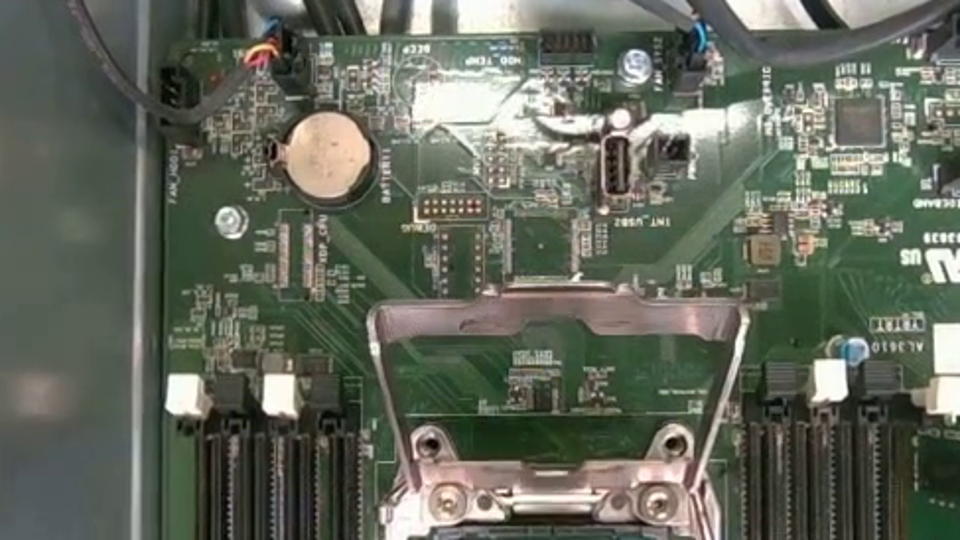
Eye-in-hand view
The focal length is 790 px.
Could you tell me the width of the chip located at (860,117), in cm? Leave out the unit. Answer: 1.1
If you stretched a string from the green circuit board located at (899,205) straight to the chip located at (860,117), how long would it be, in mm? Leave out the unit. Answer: 22
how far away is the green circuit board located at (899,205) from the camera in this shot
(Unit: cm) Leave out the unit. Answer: 17.9
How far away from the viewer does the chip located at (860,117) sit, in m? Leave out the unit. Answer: 0.180
